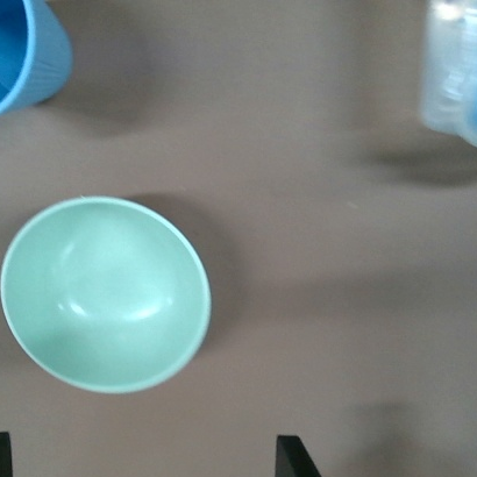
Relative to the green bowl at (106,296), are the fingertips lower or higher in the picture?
The fingertips are lower in the picture.
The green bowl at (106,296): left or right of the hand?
Left, no doubt.
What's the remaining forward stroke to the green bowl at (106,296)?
About 19cm along the axis.
